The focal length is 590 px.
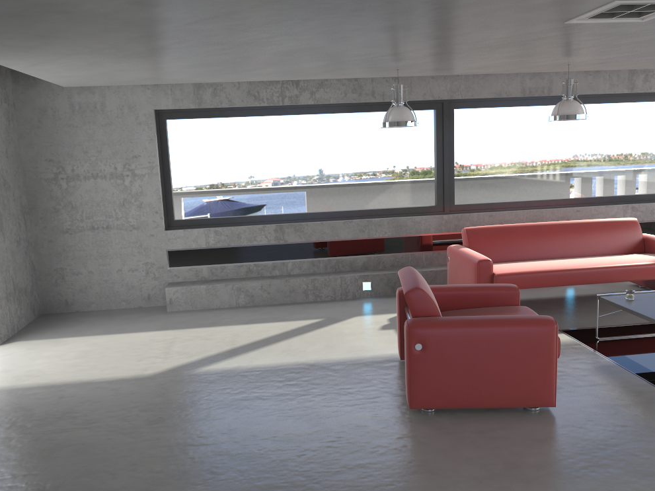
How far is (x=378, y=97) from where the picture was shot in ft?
24.4

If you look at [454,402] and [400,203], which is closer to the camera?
[454,402]

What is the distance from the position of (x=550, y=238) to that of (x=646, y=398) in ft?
10.1

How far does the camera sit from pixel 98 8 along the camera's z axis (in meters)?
2.99

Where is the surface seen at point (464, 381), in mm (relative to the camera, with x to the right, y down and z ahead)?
(956, 947, 4077)

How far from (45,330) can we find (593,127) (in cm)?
740

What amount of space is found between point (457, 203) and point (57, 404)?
541 cm

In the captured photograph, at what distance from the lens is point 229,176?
7515 mm

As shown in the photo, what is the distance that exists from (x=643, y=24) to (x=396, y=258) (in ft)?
14.0

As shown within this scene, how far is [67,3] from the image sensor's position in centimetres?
288

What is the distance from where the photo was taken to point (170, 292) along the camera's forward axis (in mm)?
7190

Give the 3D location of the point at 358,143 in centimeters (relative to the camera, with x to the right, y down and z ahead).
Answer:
(40, -133, 765)

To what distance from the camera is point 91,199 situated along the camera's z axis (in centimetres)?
722

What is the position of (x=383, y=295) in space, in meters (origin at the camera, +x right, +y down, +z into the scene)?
(0.71, 0.63, 7.51)

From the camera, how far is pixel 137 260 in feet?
24.3

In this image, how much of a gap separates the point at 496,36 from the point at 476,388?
2.53 m

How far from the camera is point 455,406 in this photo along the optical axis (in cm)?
412

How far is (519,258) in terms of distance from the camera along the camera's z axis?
277 inches

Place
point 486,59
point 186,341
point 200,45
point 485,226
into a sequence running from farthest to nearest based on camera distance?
point 485,226 → point 186,341 → point 486,59 → point 200,45

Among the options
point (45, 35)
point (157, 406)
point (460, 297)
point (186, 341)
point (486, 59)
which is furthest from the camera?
point (186, 341)

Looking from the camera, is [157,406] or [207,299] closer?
[157,406]

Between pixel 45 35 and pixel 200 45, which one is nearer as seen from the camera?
pixel 45 35

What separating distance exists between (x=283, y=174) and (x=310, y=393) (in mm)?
3672
